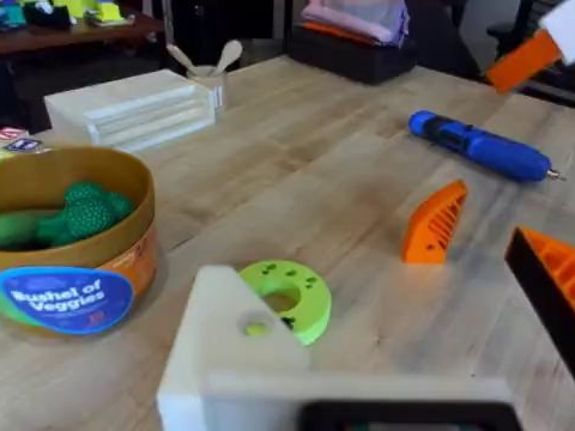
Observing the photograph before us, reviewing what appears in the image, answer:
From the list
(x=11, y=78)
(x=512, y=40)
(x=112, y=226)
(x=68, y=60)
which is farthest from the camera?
(x=68, y=60)

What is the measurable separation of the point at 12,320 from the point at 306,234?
266 millimetres

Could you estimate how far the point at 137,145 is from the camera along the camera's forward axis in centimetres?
58.7

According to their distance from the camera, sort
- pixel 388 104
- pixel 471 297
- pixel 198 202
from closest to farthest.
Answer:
pixel 471 297 → pixel 198 202 → pixel 388 104

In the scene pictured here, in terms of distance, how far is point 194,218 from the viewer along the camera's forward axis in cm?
47.3

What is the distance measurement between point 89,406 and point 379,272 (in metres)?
0.261

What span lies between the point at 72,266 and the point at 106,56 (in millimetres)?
3218

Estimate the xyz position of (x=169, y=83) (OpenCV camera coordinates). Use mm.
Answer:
(-171, -193, 649)

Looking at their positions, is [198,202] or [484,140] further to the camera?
[484,140]

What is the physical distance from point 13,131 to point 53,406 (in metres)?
0.381

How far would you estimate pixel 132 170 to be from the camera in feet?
1.232

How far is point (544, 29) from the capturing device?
272mm

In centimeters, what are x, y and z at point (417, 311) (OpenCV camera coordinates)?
(11.5, 8.5, 37.8)

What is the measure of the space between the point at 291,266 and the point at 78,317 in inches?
6.73

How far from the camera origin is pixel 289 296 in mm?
377

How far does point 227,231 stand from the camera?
45.6 cm

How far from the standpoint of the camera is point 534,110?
0.791m

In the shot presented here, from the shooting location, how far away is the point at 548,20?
0.867 ft

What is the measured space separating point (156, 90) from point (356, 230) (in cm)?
35.4

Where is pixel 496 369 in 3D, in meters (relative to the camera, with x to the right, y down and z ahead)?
(0.164, 0.121, 0.333)

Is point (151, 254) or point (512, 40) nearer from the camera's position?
point (151, 254)

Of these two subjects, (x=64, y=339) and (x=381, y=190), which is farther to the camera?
(x=381, y=190)

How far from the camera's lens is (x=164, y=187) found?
1.700 feet
